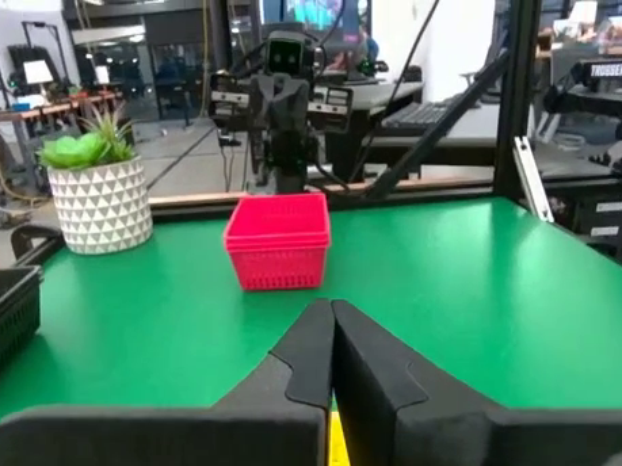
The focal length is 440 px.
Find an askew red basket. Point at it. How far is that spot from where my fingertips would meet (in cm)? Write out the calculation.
Where the fingertips would meet: at (327, 324), depth ≈ 11.0 cm
Askew red basket: at (263, 241), depth ≈ 46.2 cm
Forward = object depth − fingertip depth = 46.2 − 11.0 = 35.2 cm
Right of the fingertips ≈ -3.4 cm
Down from the fingertips ≈ -2.6 cm
Total distance = √(forward² + right² + down²) = √(35.2² + (-3.4)² + (-2.6)²) = 35.5 cm
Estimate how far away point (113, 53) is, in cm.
486.4
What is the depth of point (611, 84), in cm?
71.5
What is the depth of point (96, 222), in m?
0.61
